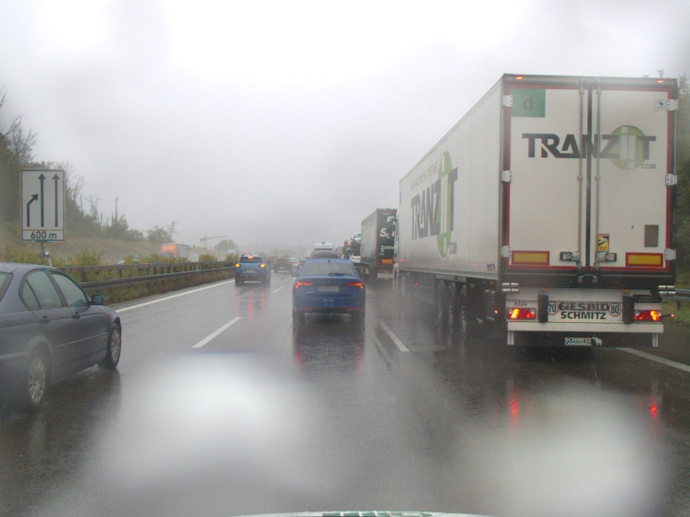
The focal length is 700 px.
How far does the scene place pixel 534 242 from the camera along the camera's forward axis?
10175 millimetres

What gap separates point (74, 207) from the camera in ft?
67.1

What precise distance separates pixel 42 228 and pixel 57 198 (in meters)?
0.94

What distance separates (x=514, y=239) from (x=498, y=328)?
1.26 m

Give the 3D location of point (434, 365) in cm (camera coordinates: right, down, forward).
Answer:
(129, 147, 1006)

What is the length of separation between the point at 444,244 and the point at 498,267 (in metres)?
0.84

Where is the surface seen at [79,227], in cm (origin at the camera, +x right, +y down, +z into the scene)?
(-784, -88, 2051)

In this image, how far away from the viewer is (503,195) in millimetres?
10108

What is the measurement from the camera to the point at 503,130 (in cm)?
1001

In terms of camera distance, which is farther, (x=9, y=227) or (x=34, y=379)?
(x=9, y=227)

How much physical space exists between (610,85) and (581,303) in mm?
3035

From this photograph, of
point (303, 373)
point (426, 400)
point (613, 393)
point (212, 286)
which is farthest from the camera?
point (212, 286)

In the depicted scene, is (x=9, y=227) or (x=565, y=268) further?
(x=9, y=227)

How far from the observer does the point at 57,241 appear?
2030 centimetres

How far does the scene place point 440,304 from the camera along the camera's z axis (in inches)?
399

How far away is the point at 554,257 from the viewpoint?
10017 millimetres

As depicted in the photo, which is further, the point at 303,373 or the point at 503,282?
the point at 303,373

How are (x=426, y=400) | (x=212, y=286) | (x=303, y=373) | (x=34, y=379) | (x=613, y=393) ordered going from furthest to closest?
(x=212, y=286) > (x=303, y=373) > (x=426, y=400) > (x=613, y=393) > (x=34, y=379)

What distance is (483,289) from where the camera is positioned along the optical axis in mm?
10122

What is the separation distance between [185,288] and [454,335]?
2524 cm

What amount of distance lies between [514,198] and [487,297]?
2849 millimetres

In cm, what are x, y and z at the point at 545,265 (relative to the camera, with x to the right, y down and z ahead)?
(289, 9, 1006)

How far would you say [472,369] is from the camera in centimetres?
1009
